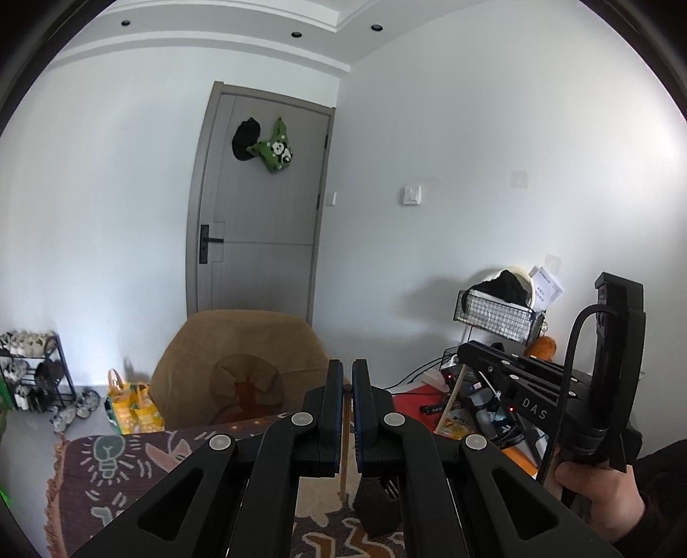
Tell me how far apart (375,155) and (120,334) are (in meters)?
1.861

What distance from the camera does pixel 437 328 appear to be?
1006mm

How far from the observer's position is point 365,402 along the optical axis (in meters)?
0.089

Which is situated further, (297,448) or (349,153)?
(349,153)

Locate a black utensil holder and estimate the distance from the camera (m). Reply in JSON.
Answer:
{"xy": [378, 507], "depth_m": 0.260}

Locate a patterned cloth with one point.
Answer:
(129, 472)

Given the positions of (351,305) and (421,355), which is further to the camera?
(351,305)

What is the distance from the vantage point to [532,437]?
15.04 inches

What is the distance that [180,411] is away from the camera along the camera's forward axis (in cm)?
56.3

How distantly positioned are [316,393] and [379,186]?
1.322m

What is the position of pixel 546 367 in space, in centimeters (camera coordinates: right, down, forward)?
(17.7, 6.1, 17.8)

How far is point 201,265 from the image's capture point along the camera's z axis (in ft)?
4.676

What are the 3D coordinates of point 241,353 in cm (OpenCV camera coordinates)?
(-28.9, 15.3, 68.1)

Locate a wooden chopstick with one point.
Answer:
(342, 464)

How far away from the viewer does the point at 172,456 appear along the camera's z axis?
34.9 cm

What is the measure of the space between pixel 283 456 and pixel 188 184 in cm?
164.4

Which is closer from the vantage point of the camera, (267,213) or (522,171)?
(522,171)

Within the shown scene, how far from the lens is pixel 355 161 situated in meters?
1.417

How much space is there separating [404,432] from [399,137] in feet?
4.423

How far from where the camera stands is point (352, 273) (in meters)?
1.496
